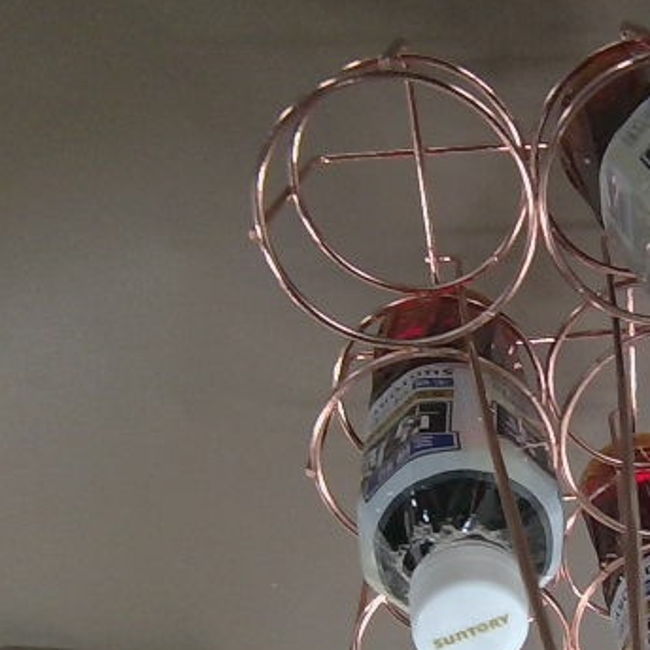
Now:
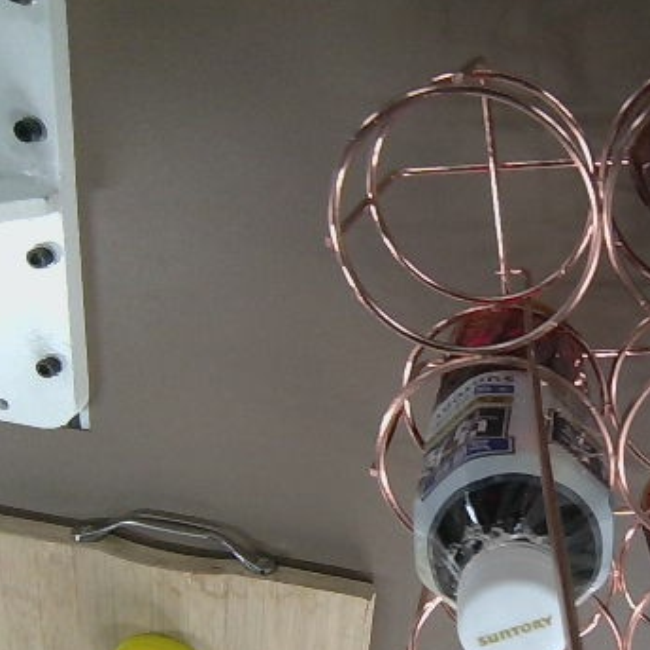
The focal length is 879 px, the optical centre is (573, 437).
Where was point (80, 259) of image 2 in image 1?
out of view
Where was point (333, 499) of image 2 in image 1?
[182, 618]
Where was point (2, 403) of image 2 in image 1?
out of view
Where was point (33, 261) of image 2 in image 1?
out of view
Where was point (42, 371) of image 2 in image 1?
out of view
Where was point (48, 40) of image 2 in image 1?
out of view
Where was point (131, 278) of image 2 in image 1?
out of view
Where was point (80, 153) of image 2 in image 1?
out of view
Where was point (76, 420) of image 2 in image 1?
out of view
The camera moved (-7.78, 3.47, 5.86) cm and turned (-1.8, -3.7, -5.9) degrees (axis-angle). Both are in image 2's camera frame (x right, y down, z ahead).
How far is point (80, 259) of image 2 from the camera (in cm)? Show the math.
Match in image 1: out of view, so can't triangulate
Estimated depth: about 43.8 cm
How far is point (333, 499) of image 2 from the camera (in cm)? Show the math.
Match in image 1: (182, 618)
Lens distortion: small
Without the rotation = (182, 618) rotated by (1.8, 3.7, 5.9) degrees = (235, 548)
Parallax in x = 235 - 333 = -98 px
Pixels from centre = 235 - 573 = -338 px
Depth = (focal length * move right - pixels from centre * move ahead) / parallax = (879 * (-7.78) - (-338) * 5.86) / (-98) = (-6838.62 - (-1980.68)) / (-98) = -4857.94 / (-98) = 49.6 cm
